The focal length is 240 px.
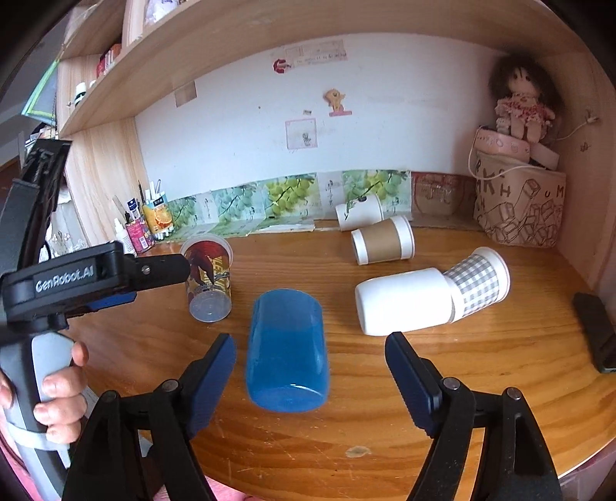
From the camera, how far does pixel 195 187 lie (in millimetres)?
603

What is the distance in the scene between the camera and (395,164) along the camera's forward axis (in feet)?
1.505

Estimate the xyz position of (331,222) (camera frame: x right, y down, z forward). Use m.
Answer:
(0.044, -0.109, 0.516)

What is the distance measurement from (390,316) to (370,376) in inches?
2.32

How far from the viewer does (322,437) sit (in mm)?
157

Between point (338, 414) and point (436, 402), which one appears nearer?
point (436, 402)

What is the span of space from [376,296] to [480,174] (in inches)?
15.16

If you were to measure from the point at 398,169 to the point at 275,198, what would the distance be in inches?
12.08

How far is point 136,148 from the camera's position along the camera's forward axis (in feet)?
1.769

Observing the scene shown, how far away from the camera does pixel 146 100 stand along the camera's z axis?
412 mm

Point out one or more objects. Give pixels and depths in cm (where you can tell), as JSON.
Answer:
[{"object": "wooden desk", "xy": [501, 366], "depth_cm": 16.7}, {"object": "dark phone", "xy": [597, 332]}, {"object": "checked cup", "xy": [477, 283], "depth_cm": 20.2}, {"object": "doll", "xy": [522, 110]}, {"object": "translucent blue cup", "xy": [287, 349]}, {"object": "white leaf-print cup", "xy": [360, 212], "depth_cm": 43.0}]

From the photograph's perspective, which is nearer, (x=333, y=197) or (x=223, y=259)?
(x=223, y=259)

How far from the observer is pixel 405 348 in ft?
0.294

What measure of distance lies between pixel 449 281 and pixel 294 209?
443 millimetres

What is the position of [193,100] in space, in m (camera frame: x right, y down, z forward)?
(-0.316, -0.459, 0.454)

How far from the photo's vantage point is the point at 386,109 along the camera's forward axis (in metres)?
0.395

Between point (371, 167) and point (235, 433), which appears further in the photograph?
point (371, 167)

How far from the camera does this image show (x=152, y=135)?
0.529 metres
